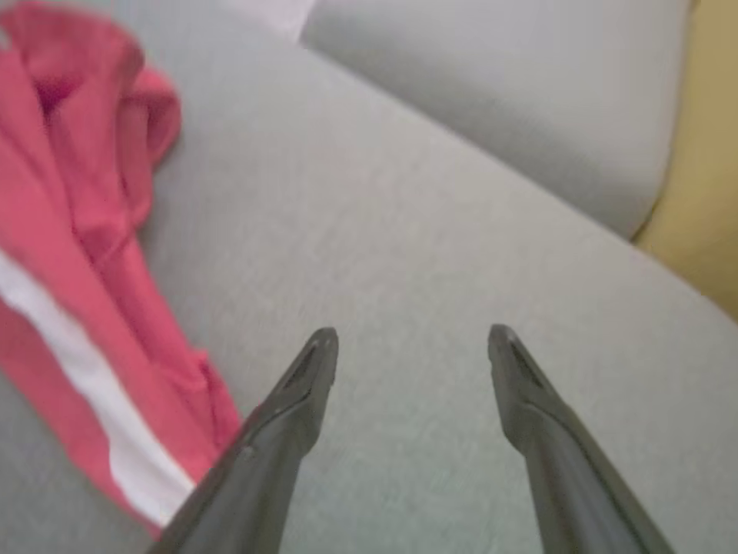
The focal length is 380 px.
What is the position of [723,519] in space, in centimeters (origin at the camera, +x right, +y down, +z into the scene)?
(27.0, 18.5, 24.2)

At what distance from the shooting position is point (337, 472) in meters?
0.21

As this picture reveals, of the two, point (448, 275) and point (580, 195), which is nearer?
point (448, 275)

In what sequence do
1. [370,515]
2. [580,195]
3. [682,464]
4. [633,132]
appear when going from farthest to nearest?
[633,132] → [580,195] → [682,464] → [370,515]

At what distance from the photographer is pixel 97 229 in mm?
223

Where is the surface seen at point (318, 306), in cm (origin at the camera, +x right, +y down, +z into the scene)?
(-3.4, 2.1, 26.6)

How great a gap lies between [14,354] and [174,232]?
11.1 centimetres

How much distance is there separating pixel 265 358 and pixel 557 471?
0.666 ft

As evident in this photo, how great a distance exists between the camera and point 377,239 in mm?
309

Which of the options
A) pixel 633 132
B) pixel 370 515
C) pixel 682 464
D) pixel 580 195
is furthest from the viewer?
pixel 633 132

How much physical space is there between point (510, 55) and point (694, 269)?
0.41 m

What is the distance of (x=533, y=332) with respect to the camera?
0.29 meters

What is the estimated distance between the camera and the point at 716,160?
1.563ft

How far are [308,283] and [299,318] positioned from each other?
0.094ft

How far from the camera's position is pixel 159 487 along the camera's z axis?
0.602 feet

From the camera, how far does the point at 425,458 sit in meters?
0.22

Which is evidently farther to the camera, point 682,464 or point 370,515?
point 682,464

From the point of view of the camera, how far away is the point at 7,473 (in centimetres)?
19.0

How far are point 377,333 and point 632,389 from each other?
22.0 centimetres

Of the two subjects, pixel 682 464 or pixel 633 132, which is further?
pixel 633 132

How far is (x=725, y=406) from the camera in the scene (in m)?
0.31

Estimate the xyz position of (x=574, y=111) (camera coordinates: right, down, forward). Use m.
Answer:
(0.318, -0.256, 0.575)

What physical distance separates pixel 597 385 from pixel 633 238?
377 mm
